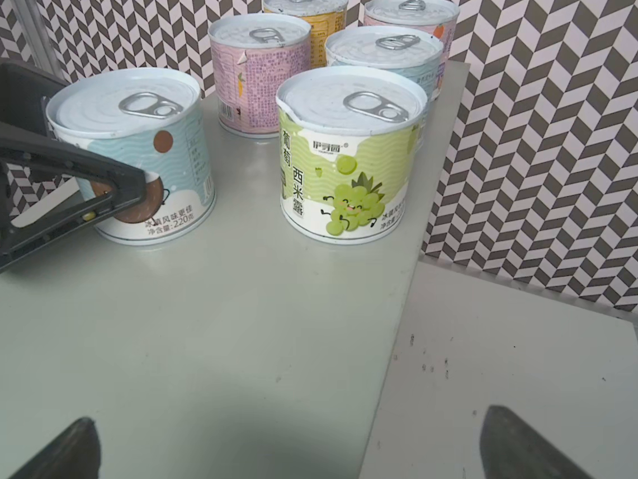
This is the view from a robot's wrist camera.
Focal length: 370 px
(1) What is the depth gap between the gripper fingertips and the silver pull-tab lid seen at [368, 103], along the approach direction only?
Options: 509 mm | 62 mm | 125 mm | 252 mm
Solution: 125 mm
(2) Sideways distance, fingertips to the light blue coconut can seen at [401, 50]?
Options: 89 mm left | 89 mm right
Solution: 89 mm right
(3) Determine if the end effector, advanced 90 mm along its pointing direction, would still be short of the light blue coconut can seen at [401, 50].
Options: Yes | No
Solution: Yes
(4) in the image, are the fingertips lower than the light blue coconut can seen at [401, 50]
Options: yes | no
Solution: yes
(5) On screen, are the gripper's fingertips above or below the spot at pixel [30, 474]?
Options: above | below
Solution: above
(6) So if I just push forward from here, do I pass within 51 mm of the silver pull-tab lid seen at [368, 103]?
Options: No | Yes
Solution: No
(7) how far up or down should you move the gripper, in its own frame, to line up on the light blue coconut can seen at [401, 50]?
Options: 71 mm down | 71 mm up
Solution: 71 mm up
